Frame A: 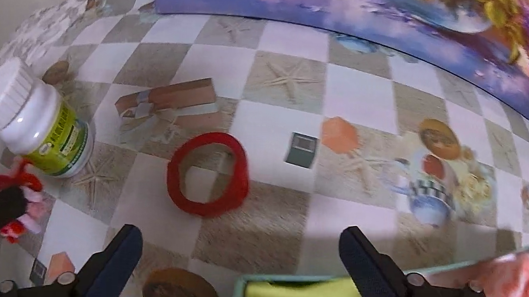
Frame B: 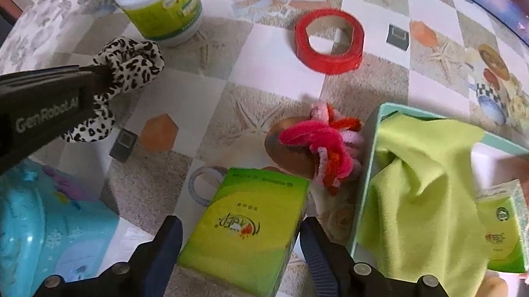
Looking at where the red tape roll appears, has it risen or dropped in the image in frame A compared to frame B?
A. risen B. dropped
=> B
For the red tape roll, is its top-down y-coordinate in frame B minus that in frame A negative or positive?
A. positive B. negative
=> B
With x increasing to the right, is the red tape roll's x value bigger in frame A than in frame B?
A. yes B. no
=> B
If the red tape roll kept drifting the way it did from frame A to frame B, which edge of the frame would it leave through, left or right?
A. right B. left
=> A
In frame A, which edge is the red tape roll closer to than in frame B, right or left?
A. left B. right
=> A
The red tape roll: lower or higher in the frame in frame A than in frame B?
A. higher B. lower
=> B
